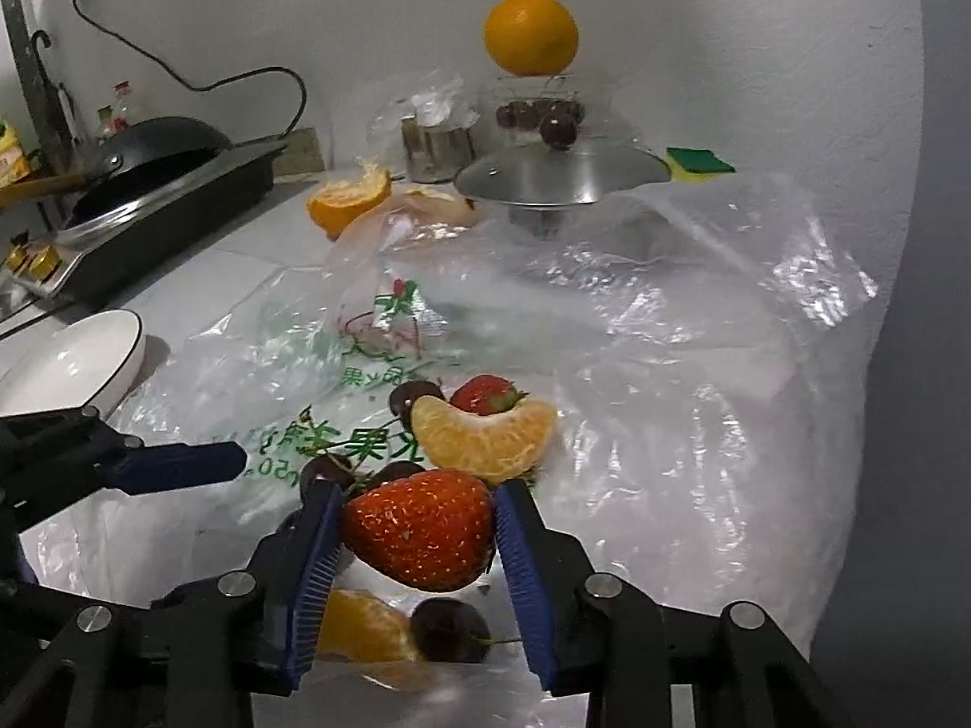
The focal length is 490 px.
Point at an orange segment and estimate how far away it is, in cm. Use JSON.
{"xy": [497, 447], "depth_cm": 19.9}
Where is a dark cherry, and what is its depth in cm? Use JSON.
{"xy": [449, 631], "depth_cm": 14.1}
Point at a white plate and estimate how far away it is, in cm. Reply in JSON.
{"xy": [89, 361], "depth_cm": 37.0}
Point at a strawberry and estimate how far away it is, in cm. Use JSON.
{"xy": [422, 530], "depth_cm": 11.4}
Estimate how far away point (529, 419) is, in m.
0.206
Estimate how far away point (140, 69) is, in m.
0.780
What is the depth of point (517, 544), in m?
0.097
